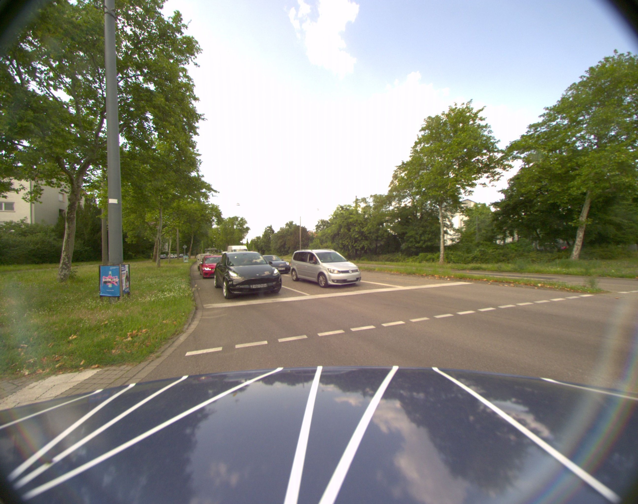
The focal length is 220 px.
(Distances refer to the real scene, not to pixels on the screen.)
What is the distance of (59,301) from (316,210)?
30234mm

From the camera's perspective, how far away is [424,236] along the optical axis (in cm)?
2586

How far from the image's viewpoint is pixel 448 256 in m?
24.0

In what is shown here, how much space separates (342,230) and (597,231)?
26245 millimetres

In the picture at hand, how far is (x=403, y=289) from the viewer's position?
917 cm

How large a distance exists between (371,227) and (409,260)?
8.33m

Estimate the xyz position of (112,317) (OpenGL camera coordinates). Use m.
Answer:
(-4.98, -1.50, -5.37)

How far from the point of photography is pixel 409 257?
28.0m

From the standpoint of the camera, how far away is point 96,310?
5.95m

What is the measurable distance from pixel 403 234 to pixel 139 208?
97.3 feet

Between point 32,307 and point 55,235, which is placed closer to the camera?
point 32,307

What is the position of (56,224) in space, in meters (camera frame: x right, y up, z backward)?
(-41.81, 4.71, -35.51)

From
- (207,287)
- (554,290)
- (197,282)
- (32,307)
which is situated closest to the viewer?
(32,307)

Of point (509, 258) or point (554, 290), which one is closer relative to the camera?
point (554, 290)

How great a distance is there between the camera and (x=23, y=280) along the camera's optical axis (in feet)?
40.3

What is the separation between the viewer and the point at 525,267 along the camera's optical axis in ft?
50.2

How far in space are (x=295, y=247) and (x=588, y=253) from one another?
179 ft

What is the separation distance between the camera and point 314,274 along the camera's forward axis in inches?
382

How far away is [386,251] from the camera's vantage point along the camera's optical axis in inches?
1267

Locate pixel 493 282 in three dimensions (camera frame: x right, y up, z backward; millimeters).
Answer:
(7214, -1169, -9320)

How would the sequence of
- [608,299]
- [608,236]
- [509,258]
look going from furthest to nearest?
[608,236]
[509,258]
[608,299]

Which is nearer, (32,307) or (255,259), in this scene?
(32,307)

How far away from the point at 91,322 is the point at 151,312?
1.08m
